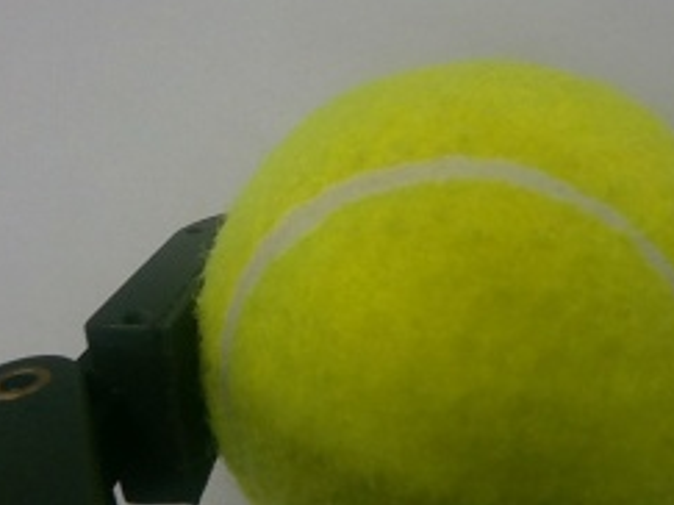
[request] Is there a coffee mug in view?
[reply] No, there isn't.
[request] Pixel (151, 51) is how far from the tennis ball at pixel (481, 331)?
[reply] A straight line from the tennis ball at pixel (481, 331) to pixel (151, 51) would be 15.2 cm long.
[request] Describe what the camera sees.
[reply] A fuzzy yellow-green tennis ball with a pale curved seam fills much of the view and runs off the right and bottom edges. A dark gripper finger is at the left, right beside the ball. The background is plain light grey.
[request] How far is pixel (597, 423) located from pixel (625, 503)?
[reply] Between pixel (597, 423) and pixel (625, 503), the distance is 1.1 cm.
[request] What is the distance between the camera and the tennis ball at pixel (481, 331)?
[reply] The distance between the lens and the tennis ball at pixel (481, 331) is 5.8 cm.
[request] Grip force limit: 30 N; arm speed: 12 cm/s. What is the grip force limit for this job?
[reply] 30 N.
